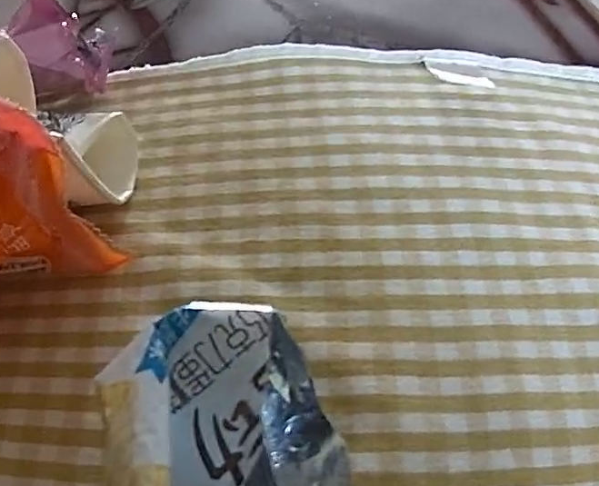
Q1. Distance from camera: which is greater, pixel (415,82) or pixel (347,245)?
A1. Pixel (415,82) is the farther one.

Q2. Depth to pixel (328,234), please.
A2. Its depth is about 16.8 cm.

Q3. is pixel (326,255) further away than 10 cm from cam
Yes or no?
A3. yes

